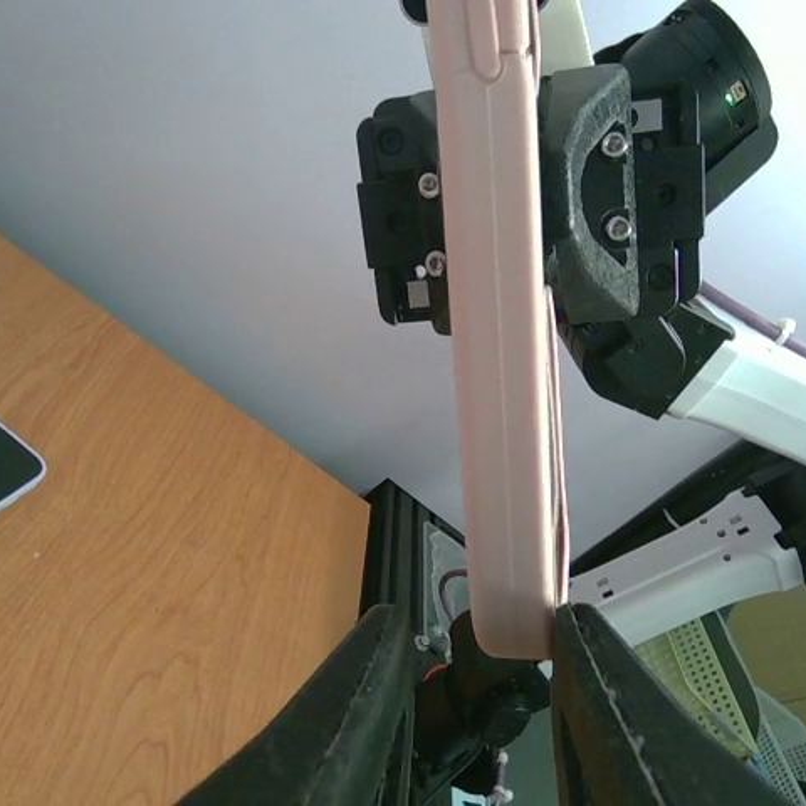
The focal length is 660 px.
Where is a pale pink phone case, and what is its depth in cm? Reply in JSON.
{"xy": [484, 41], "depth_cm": 8.1}
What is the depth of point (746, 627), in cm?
322.0
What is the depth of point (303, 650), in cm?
52.2
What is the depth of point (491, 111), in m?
0.083
